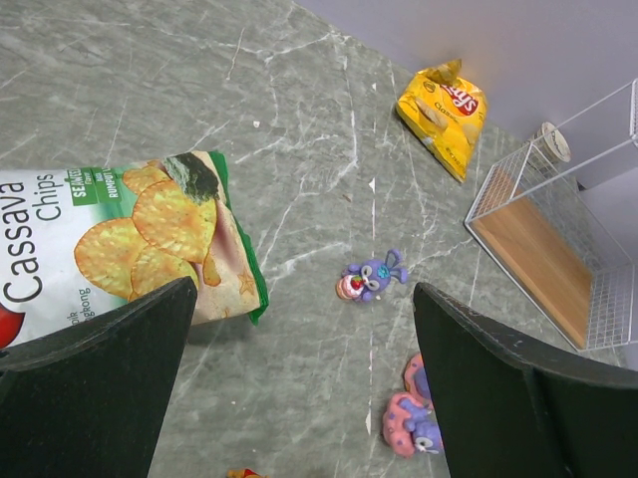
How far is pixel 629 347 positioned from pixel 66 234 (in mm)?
949

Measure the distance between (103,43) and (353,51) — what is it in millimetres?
381

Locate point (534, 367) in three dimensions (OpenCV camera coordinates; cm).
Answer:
(3.9, 2.2, 6.9)

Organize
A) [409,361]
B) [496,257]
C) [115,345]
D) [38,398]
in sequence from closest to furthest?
[38,398] → [115,345] → [409,361] → [496,257]

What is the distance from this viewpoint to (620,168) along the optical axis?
86.9 cm

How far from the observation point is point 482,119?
2.316ft

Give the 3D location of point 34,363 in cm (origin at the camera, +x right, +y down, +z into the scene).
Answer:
(-5.0, 2.2, 6.8)

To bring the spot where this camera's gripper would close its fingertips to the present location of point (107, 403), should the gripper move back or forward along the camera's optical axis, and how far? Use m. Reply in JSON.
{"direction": "back", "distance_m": 0.060}

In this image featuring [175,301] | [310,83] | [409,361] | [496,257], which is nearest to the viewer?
[175,301]

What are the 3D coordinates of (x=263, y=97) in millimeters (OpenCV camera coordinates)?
(-69, -186, 499)

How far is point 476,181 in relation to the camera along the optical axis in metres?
0.681

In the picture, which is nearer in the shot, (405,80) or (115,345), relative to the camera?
(115,345)

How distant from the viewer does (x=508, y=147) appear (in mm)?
793

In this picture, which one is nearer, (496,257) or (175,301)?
(175,301)

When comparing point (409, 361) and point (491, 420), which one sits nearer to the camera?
point (491, 420)

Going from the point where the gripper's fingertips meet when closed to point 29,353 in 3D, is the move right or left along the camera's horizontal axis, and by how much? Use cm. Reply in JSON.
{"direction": "left", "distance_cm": 5.1}

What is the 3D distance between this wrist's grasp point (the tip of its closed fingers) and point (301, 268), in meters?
0.284

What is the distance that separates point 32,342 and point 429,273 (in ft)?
1.640

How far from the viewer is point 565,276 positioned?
0.698m

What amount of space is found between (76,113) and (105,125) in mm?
26

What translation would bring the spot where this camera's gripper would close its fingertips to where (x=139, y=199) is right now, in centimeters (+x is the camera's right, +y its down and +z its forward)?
(-12.3, -4.8, 13.0)

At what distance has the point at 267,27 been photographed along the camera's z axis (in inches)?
21.75

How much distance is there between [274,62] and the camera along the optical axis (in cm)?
53.3

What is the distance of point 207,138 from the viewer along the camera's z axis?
1.420 ft

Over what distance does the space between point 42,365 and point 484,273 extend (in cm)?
61.4

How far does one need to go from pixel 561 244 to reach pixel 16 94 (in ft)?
2.771

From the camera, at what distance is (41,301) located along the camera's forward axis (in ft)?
0.749
